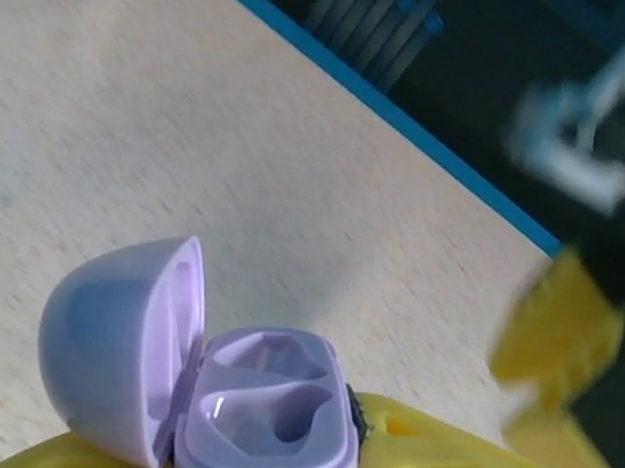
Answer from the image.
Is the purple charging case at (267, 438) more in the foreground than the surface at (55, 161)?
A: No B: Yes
B
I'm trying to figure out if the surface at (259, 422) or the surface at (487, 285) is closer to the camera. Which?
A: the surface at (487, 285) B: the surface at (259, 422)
B
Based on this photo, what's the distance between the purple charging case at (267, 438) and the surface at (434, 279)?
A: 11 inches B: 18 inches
B
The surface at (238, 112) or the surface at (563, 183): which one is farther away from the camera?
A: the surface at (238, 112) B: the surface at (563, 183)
A
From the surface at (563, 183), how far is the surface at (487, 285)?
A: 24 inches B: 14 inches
B
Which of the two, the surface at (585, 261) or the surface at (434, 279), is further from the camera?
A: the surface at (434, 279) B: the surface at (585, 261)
A
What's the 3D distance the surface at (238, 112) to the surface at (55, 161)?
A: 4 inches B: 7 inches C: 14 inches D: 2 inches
B
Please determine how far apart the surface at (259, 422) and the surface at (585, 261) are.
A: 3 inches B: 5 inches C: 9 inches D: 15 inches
C
